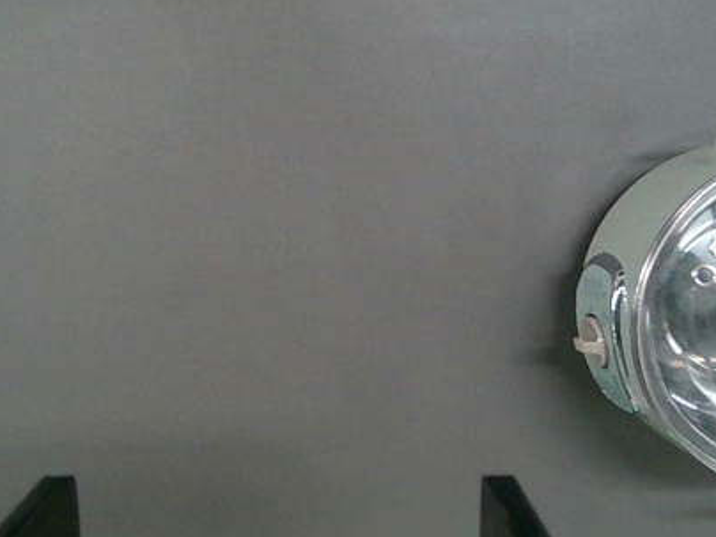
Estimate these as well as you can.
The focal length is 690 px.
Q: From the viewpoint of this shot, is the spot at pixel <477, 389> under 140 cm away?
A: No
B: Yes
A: B
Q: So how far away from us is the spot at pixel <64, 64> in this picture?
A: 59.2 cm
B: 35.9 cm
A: A
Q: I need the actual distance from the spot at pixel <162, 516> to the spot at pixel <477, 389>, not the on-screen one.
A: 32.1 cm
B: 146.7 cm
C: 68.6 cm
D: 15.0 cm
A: A
